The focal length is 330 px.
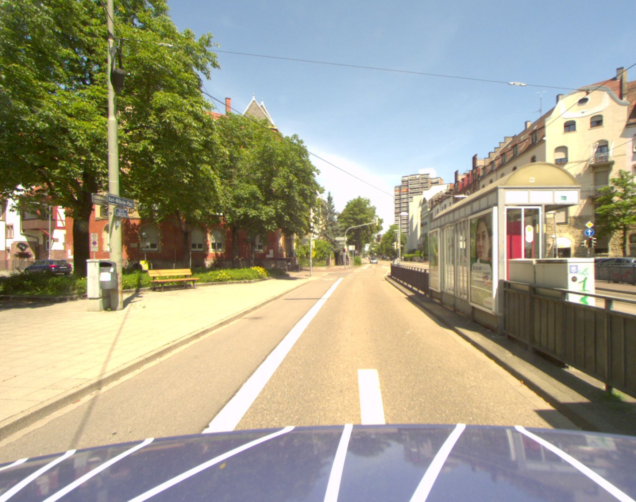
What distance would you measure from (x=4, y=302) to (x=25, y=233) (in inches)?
1687

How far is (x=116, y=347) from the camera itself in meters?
6.29

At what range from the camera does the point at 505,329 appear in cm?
511

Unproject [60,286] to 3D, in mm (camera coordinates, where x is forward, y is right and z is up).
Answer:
(11953, -8497, -1191)

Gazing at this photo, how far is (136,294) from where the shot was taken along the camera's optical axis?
13.1 meters

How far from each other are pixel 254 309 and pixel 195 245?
28.6 metres

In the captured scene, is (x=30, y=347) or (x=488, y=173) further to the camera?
(x=488, y=173)

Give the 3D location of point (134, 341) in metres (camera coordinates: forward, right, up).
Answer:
(6.72, -3.47, -1.73)

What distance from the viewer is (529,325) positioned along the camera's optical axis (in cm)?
431

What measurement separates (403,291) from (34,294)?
1331 cm

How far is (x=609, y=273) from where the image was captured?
1457 cm

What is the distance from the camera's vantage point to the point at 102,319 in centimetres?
868

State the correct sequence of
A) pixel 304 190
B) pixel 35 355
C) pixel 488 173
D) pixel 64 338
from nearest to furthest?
1. pixel 35 355
2. pixel 64 338
3. pixel 304 190
4. pixel 488 173

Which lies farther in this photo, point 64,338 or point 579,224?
point 579,224

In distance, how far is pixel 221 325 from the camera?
8186 mm

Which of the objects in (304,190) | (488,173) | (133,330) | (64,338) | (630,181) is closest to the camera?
(64,338)

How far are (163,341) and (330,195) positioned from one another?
5304cm

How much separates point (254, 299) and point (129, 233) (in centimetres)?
2476

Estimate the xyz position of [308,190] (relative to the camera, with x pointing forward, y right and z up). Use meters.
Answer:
(21.72, -0.45, 3.87)

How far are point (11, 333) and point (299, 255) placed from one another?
3744 centimetres

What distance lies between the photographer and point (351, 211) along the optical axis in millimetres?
60448

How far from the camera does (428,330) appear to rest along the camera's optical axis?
7.17 m
